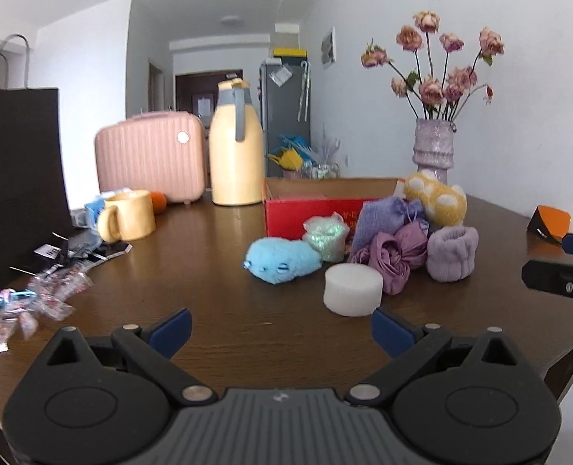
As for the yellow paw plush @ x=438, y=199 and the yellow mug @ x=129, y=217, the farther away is the yellow mug.
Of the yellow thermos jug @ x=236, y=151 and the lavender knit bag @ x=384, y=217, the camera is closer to the lavender knit bag.
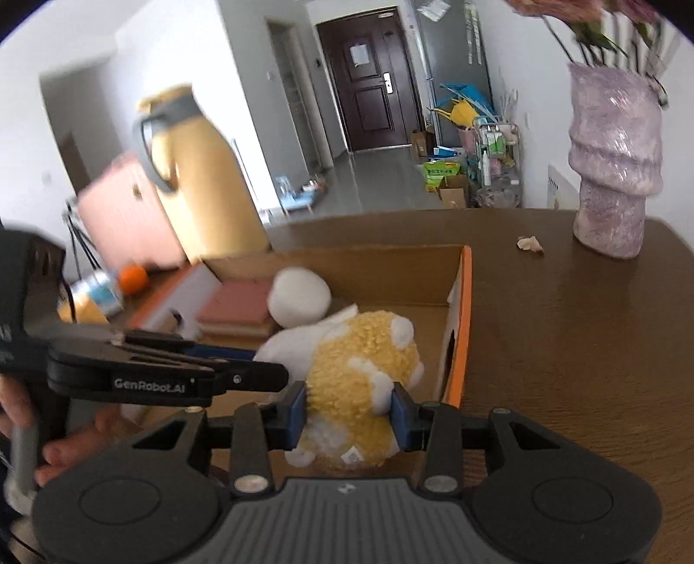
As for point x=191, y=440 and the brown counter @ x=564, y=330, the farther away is the brown counter @ x=564, y=330.
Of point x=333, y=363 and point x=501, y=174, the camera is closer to point x=333, y=363.
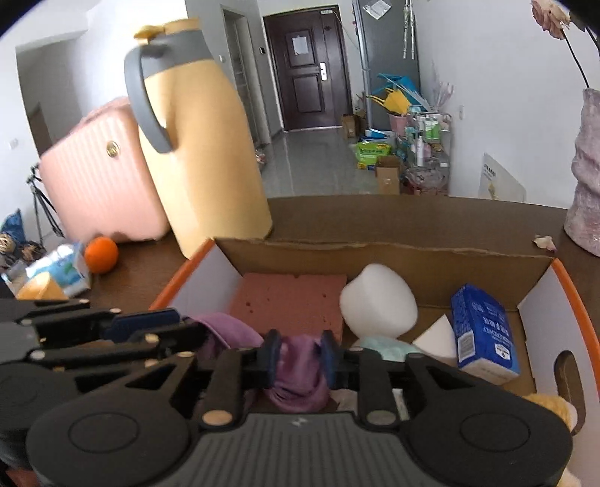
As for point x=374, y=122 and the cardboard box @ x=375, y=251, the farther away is point x=374, y=122.
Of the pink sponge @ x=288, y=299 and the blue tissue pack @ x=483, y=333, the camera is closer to the blue tissue pack.
